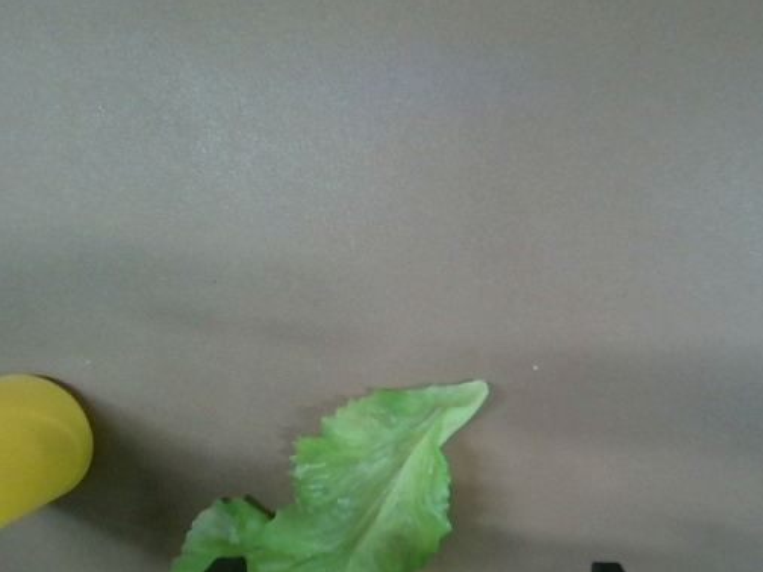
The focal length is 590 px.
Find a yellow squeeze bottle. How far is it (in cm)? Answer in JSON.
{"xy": [32, 433], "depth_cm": 18.6}
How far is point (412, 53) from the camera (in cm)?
18.6
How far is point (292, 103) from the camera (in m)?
0.191
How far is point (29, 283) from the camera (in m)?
0.205
